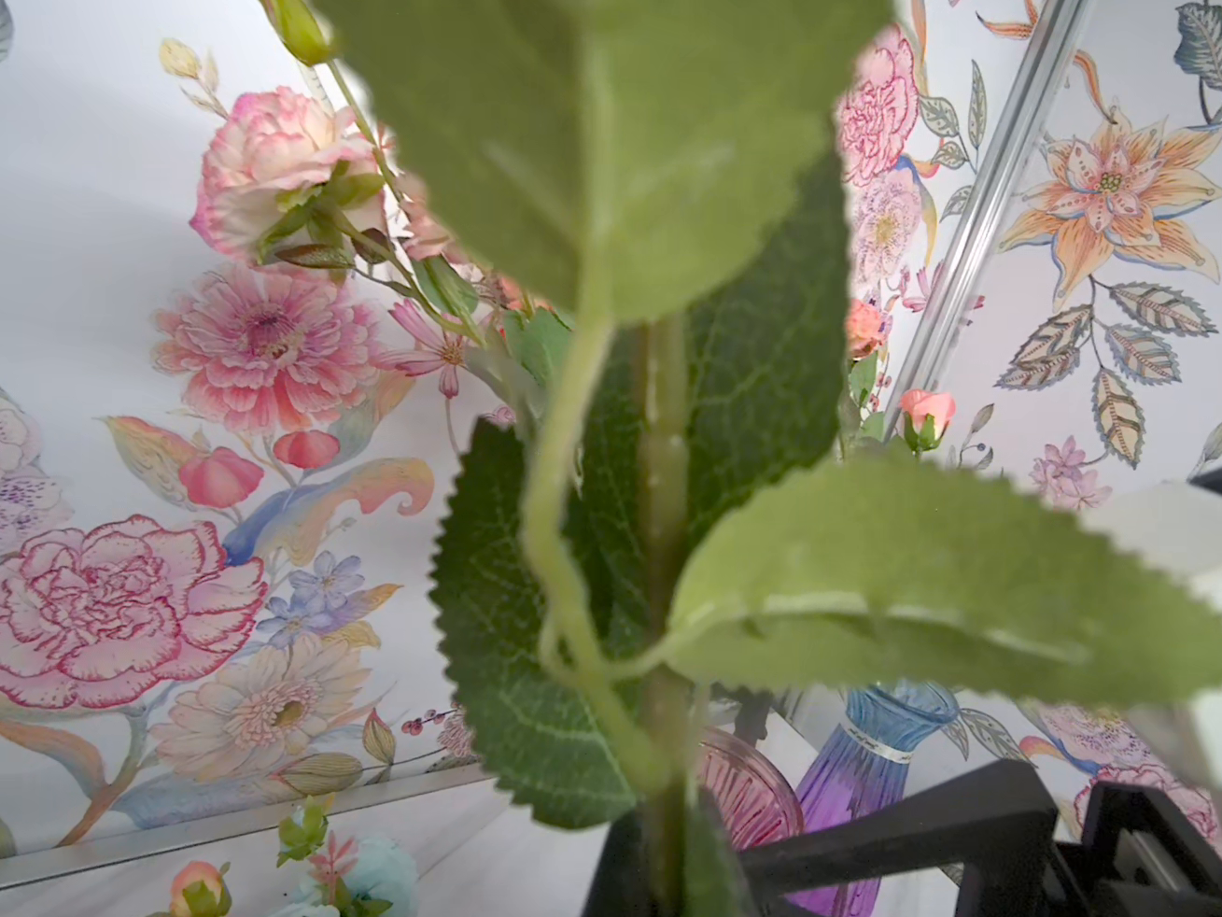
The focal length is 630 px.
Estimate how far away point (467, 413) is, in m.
0.495
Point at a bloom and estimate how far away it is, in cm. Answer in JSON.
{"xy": [116, 608], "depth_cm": 40.2}
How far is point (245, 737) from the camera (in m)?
0.480
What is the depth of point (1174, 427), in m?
0.633
